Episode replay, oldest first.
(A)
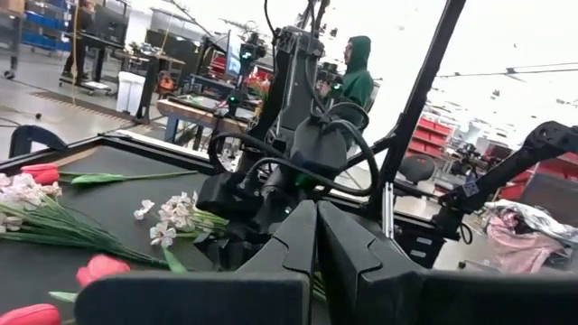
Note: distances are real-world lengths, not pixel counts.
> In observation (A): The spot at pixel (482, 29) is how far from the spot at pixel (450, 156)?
approx. 5.8 feet
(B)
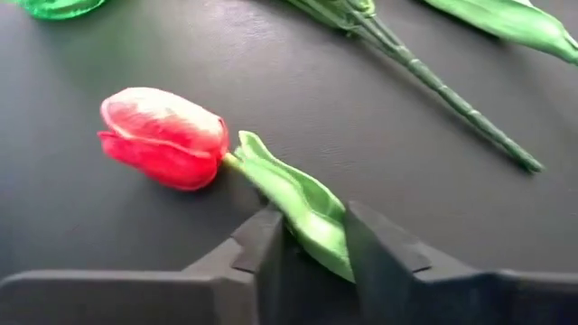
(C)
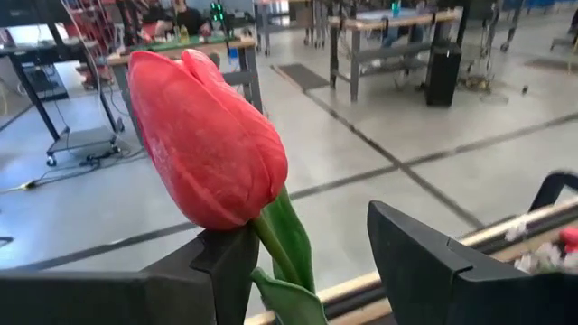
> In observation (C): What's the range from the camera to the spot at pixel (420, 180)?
approx. 7.0 feet
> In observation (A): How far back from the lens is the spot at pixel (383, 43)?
approx. 13.9 feet
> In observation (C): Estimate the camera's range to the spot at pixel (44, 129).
approx. 12.0 feet
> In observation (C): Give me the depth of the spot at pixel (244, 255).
approx. 0.3 feet
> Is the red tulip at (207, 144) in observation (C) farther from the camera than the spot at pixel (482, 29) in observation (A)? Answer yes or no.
no
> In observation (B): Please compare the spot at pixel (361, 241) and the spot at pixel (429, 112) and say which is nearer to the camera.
the spot at pixel (361, 241)
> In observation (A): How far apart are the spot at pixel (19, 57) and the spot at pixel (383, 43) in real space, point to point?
approx. 18.6 feet
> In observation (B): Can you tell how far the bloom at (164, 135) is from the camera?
approx. 0.3 feet
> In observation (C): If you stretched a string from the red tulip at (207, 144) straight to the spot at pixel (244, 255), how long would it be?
approx. 0.1 feet
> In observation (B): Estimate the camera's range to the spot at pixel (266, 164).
approx. 0.4 feet
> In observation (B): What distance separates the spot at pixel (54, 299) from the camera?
approx. 0.1 feet
